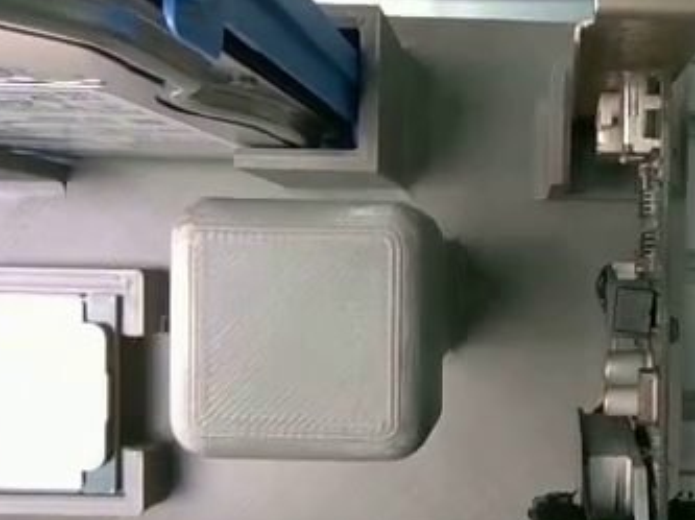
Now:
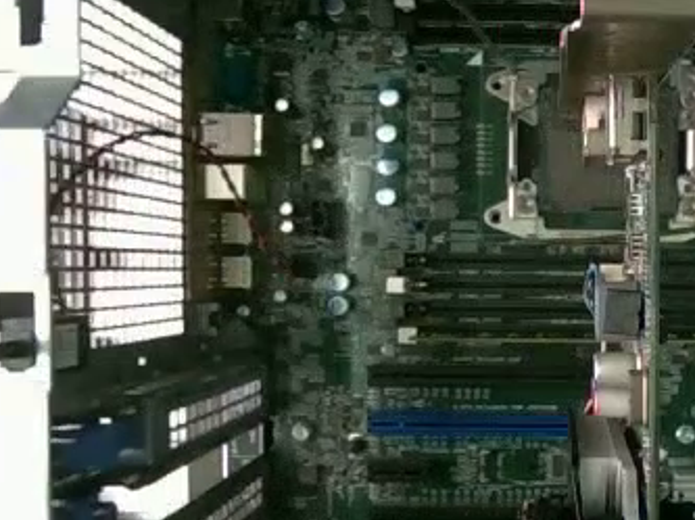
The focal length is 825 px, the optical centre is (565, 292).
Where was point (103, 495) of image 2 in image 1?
out of view
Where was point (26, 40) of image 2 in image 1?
out of view
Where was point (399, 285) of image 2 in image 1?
out of view
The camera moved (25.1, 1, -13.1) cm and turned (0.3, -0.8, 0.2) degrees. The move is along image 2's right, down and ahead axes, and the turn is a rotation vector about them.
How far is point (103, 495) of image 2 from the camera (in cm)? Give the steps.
Match in image 1: out of view, so can't triangulate
Estimated depth ≈ 24.4 cm
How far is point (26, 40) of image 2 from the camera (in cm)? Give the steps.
Match in image 1: out of view, so can't triangulate
Estimated depth ≈ 21.3 cm
